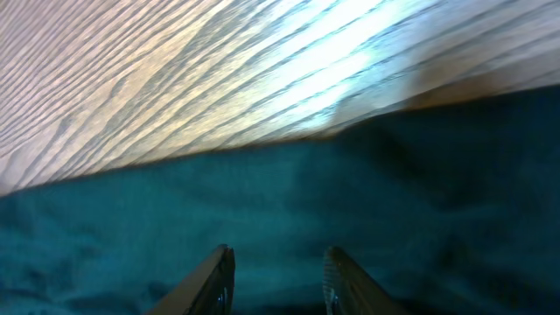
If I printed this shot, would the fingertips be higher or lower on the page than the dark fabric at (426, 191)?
lower
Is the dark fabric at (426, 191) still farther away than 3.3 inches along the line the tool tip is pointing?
no
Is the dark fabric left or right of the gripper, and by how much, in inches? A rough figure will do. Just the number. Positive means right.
+3
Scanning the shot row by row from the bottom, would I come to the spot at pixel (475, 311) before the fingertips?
yes
